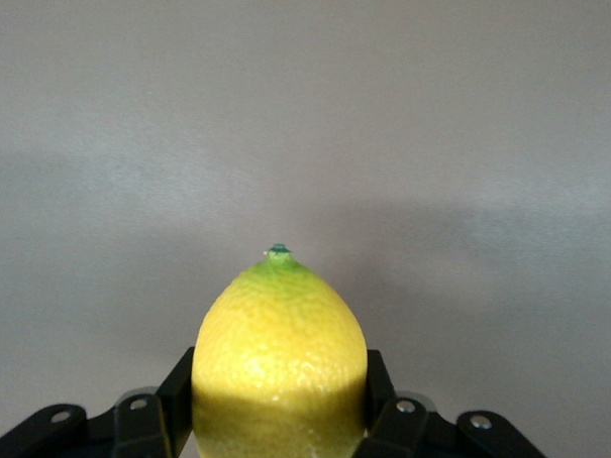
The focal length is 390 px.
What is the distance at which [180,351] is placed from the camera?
254 mm

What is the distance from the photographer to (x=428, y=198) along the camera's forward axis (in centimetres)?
24.8

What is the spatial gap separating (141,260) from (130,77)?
4.53 inches

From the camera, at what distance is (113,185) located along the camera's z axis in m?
0.247

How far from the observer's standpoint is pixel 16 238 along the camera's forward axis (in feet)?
0.817

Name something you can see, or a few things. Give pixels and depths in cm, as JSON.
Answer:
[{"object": "lemon", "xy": [280, 367], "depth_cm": 11.6}]

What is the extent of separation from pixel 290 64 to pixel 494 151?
0.140 meters

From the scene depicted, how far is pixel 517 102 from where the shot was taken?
244mm

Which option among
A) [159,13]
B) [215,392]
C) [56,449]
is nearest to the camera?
[56,449]

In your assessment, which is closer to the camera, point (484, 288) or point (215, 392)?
point (215, 392)

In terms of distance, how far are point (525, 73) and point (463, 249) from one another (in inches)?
4.62

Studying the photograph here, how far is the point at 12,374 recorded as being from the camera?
25.4cm

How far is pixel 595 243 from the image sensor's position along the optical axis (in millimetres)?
249

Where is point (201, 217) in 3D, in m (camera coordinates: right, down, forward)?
(-0.066, -0.007, 0.248)

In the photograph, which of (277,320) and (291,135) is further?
(291,135)

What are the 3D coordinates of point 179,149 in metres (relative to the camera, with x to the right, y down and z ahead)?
(-0.079, -0.050, 0.246)

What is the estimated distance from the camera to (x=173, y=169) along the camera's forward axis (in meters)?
0.246

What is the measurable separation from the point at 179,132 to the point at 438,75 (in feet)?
0.545
